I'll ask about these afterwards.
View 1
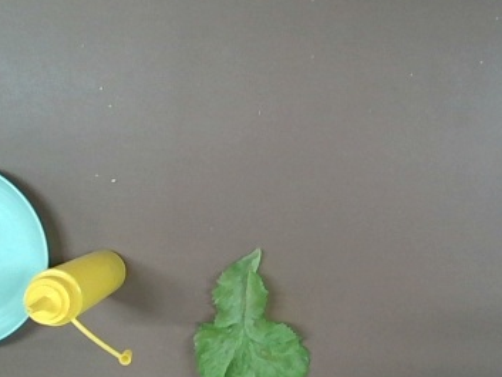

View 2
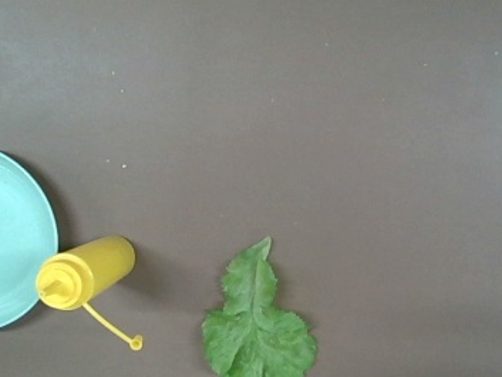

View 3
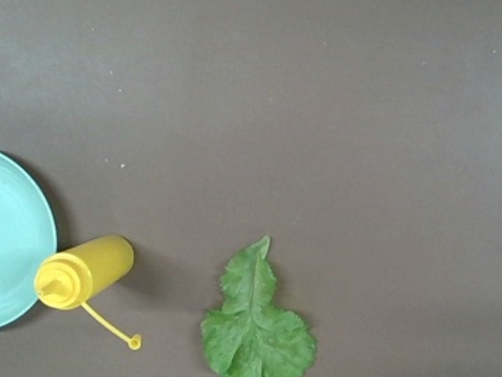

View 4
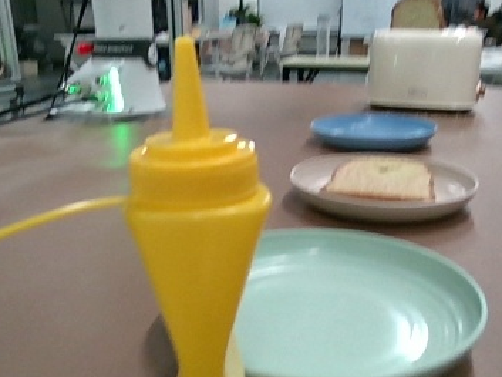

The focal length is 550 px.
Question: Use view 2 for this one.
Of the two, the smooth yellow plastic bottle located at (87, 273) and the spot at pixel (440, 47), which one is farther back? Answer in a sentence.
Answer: That would be the spot at pixel (440, 47).

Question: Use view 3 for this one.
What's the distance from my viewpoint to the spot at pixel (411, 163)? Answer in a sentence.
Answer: It's roughly 57.1 centimeters from the lens.

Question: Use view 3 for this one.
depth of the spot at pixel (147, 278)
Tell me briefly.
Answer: Somewhere near 59.0 centimeters.

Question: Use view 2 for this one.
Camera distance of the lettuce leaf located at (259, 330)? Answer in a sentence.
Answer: The depth is 57.4 centimeters.

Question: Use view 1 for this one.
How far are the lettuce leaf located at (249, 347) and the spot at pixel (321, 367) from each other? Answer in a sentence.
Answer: They're about 8.3 centimeters apart.

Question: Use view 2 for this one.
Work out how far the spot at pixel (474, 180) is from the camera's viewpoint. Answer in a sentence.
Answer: Its depth is about 56.8 centimeters.

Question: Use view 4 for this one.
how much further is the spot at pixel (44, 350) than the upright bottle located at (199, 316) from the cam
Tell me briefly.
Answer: 16.8 centimeters more distance.

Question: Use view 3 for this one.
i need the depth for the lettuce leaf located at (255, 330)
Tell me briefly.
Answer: Around 57.5 centimeters.

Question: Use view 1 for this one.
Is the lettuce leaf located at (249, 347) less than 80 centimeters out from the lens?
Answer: yes

